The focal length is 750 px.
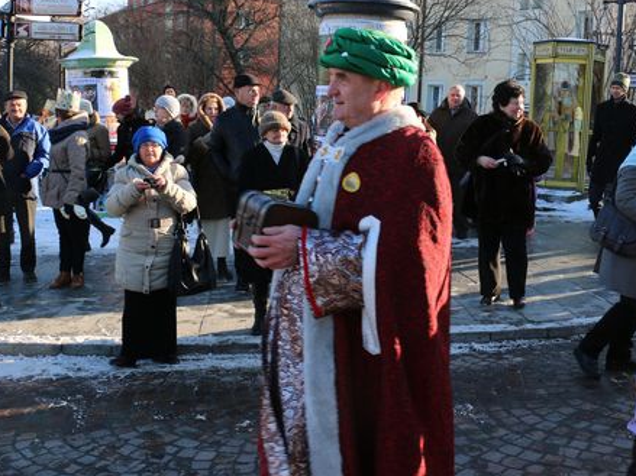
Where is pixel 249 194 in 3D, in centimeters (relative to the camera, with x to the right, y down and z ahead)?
(-23, -15, 257)

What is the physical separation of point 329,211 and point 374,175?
22 cm

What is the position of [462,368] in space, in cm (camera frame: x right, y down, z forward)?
(112, 101, 577)

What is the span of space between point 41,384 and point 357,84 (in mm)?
4026

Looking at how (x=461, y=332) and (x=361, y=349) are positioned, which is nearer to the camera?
(x=361, y=349)

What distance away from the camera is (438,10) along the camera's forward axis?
22.2m

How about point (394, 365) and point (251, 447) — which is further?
point (251, 447)

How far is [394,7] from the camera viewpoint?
20.7ft

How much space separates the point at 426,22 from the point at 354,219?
18374mm

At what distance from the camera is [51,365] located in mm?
5894

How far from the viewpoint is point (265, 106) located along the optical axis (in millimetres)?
7600

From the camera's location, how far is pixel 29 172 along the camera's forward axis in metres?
7.92

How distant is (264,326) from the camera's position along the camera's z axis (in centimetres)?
269

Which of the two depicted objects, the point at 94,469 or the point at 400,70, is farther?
the point at 94,469

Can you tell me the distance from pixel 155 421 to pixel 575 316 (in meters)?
4.11

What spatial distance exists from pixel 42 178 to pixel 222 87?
66.8 feet

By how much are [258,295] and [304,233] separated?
13.3ft

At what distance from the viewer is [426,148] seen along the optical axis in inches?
90.3

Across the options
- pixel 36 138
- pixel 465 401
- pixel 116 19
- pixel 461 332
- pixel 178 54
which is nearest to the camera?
pixel 465 401

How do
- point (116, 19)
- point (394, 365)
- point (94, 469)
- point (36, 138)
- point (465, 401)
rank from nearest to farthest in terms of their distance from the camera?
point (394, 365)
point (94, 469)
point (465, 401)
point (36, 138)
point (116, 19)

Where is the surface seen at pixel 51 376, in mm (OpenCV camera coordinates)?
(-1928, 1007, 5643)

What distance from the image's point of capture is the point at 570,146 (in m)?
15.5

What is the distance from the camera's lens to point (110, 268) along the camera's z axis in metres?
8.82
